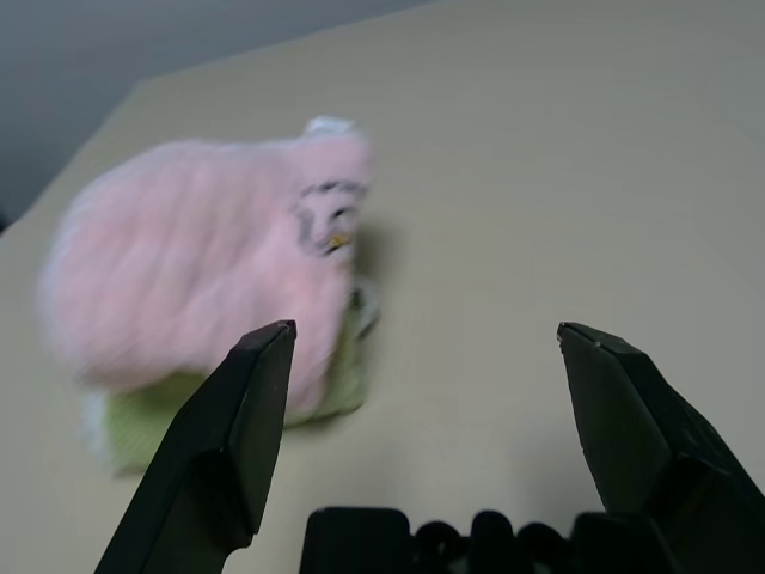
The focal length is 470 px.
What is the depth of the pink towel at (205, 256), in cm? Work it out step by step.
Real span ≈ 11.1 cm
Edges: (57, 237), (352, 276)
Span in pixels = √((352 − 57)² + (276 − 237)²) = 298 px
Depth = focal length × real span ÷ span in pixels = 470 × 11.1 ÷ 298 = 17.5 cm
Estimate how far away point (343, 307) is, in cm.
19.4
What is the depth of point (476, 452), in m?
0.185
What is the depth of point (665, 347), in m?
0.200
